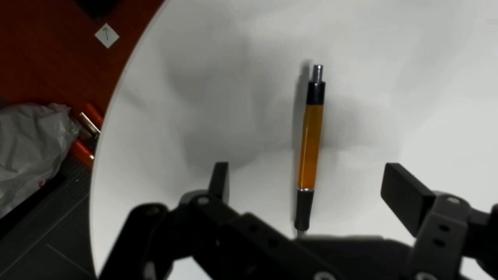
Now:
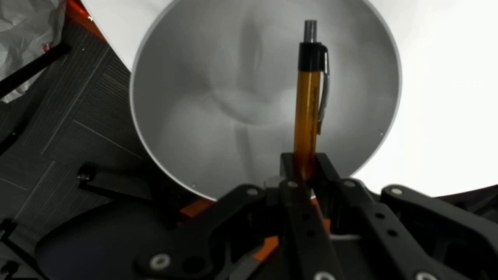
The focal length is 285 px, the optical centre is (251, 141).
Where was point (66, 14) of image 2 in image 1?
[69, 151]
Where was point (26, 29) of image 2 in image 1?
[29, 173]
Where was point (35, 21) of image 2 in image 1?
[40, 166]
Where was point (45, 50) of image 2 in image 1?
[40, 186]
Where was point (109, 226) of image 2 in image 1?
out of view
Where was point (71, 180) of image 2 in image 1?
out of view
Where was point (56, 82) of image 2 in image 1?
[40, 207]
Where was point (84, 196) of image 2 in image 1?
out of view
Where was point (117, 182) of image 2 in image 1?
out of view
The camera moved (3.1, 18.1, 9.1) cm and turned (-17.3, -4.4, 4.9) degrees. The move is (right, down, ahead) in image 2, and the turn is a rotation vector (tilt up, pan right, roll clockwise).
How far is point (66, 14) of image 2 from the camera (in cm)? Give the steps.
In image 1: (69, 151)
Lens distortion: small
With the camera's turn undone = (69, 151) rotated by (17.3, 4.4, -4.9) degrees = (92, 79)
Shift in y = 79 - 14 = 65 px
Pixels from centre = 79 - 141 = -62 px
Depth = (focal length * move down - pixels from centre * move ahead) / shift = (285 * 18.1 - (-62) * 9.1) / 65 = (5158.5 - (-564.2)) / 65 = 5722.7 / 65 = 88.0 cm
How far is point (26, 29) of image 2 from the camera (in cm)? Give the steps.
In image 1: (29, 173)
Lens distortion: small
With the camera's turn undone = (29, 173) rotated by (17.3, 4.4, -4.9) degrees = (62, 104)
Shift in y = 104 - 29 = 75 px
Pixels from centre = 104 - 141 = -37 px
Depth = (focal length * move down - pixels from centre * move ahead) / shift = (285 * 18.1 - (-37) * 9.1) / 75 = (5158.5 - (-336.7)) / 75 = 5495.2 / 75 = 73.3 cm
